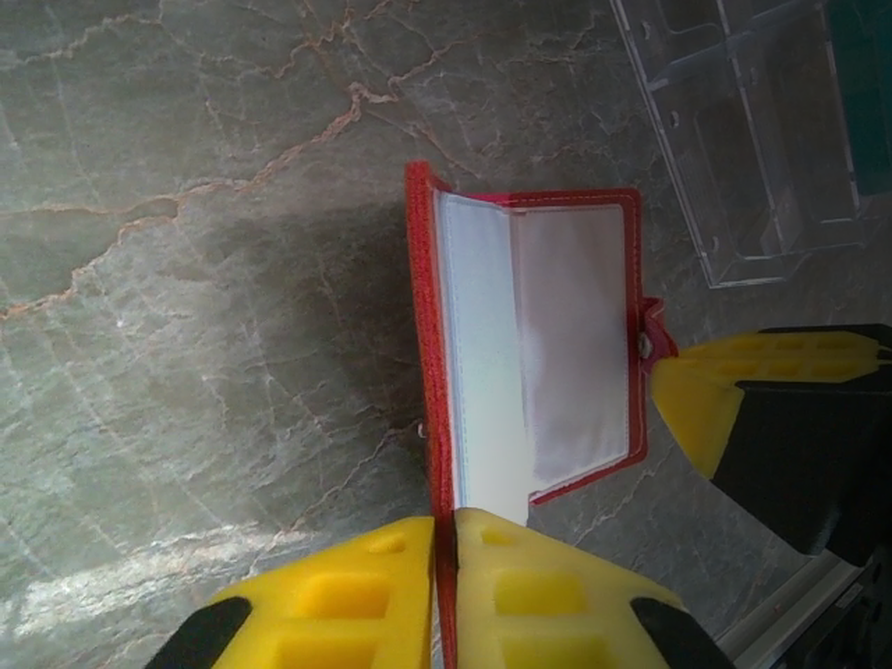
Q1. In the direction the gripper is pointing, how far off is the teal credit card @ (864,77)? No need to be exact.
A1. 17 centimetres

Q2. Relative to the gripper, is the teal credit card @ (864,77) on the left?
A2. no

